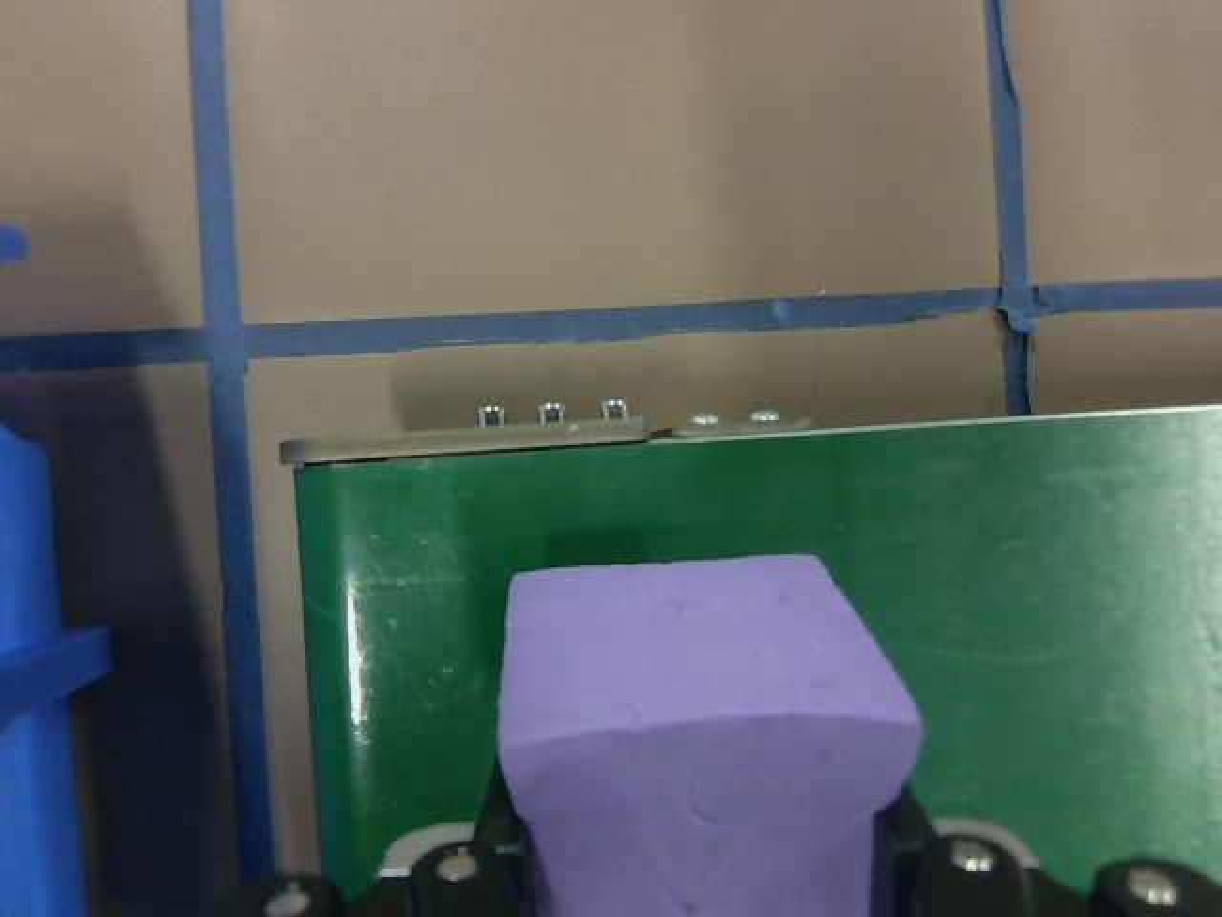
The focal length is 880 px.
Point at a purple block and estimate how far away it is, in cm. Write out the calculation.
Location: (711, 726)
Opposite edges: (501, 736), (919, 736)
Size in pixels = 919 − 501 = 418 px
Real size ≈ 5.6 cm
Distance from the camera = focal length × real size ÷ size in pixels = 880 × 5.6 ÷ 418 = 11.8 cm
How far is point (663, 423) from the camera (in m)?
0.271
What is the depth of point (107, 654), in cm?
24.8
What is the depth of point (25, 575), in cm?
22.4
